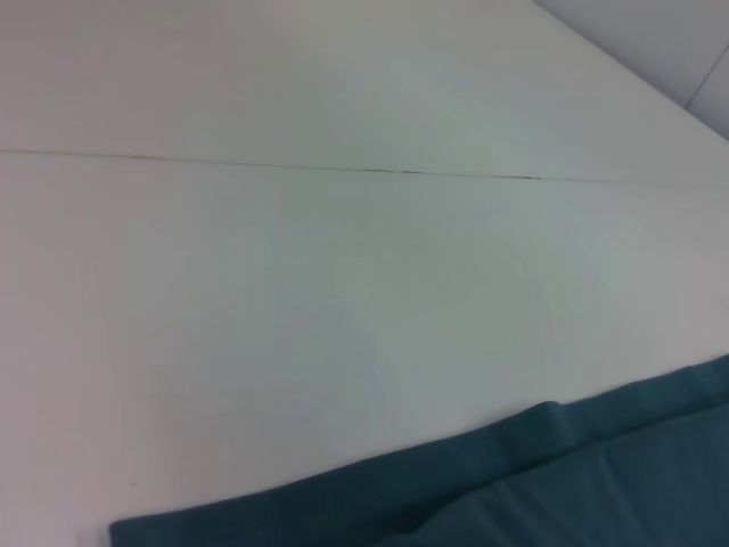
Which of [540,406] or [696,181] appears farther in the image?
[696,181]

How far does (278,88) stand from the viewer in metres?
0.479

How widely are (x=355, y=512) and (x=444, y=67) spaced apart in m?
0.518

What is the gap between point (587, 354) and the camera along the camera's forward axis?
0.359 meters

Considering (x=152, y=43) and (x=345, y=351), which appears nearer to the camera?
(x=345, y=351)

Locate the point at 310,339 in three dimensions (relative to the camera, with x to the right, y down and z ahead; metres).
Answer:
(-0.019, 0.025, 0.290)

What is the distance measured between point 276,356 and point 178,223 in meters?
0.087

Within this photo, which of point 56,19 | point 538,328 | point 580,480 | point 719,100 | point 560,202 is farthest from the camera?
point 719,100

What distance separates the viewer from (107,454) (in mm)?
215

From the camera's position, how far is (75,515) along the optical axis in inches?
7.74

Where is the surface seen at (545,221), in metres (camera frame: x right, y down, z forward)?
(0.127, -0.039, 0.471)

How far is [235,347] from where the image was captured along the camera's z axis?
27.0cm

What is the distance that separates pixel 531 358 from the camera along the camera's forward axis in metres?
0.339

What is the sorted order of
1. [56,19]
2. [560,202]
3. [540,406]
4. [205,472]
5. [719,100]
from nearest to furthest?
1. [205,472]
2. [540,406]
3. [56,19]
4. [560,202]
5. [719,100]

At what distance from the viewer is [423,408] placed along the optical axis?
28.2 cm

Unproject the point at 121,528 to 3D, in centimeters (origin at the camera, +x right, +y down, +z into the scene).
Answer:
(-6.6, 7.0, 19.6)

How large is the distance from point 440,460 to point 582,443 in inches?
2.77

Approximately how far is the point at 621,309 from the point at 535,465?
174 mm

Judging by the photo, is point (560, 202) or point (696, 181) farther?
point (696, 181)

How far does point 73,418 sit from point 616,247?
0.379 m

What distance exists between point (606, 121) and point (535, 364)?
0.465m

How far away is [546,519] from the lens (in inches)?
9.27

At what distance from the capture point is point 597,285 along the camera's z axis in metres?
0.425
